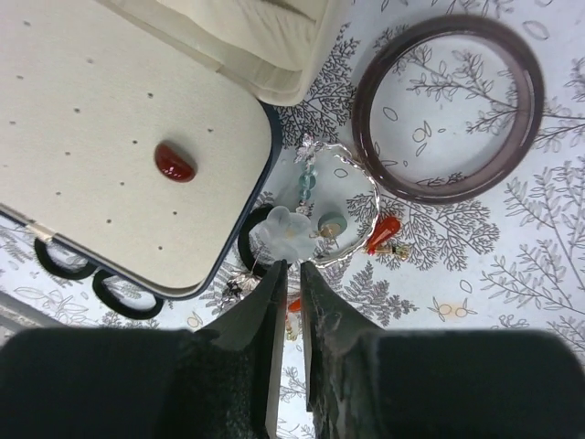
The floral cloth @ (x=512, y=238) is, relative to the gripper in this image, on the right.
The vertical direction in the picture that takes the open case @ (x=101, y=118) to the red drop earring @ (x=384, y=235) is down.
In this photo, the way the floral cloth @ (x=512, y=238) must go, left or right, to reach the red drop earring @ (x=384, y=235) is left.
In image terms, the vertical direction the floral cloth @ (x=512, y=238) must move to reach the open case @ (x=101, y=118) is up.
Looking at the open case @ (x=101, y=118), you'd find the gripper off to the right in this shot.
